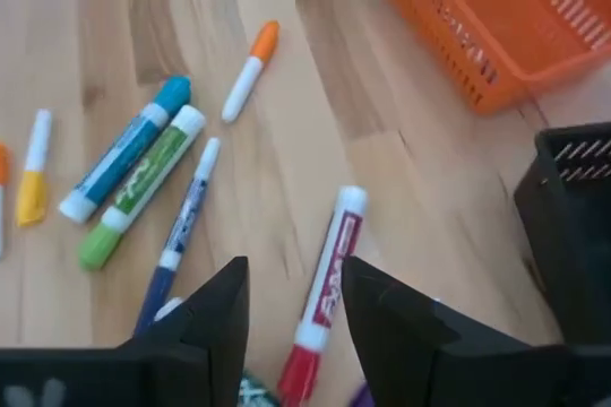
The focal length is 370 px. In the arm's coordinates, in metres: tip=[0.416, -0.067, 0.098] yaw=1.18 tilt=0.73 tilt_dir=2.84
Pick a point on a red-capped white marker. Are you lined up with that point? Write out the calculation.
Red-capped white marker: pixel (324, 293)
Going straight down, the gripper lands at: (292, 304)
Offset right in the picture ≈ 0.018 m
Offset up in the picture ≈ 0.004 m
Picture right, in the arm's axes = (cos(yaw), sin(yaw)) = (cos(1.18), sin(1.18)) = (0.381, 0.925)
Picture up, in the arm's axes = (-sin(yaw), cos(yaw)) = (-0.925, 0.381)
Move = offset right · picture right + offset up · picture up = 0.018 · (0.381, 0.925) + 0.004 · (-0.925, 0.381) = (0.003, 0.018) m
Goal = tip + move = (0.416, -0.067) + (0.003, 0.018) = (0.419, -0.049) m
Length of the move = √(0.003² + 0.018²) = 0.018 m
Lined up (within 0.02 m)? 0.018 < 0.02, so yes
